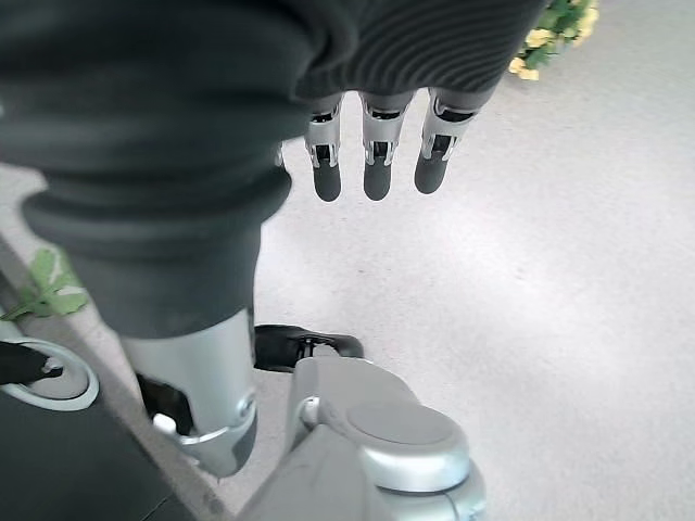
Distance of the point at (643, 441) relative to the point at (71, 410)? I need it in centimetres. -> 78.4 centimetres
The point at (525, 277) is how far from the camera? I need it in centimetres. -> 53.7 centimetres
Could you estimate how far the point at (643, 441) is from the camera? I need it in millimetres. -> 491 millimetres
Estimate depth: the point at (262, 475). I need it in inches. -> 19.5 inches
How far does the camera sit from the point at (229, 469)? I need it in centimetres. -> 9.7 centimetres
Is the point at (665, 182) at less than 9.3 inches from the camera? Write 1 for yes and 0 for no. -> 0
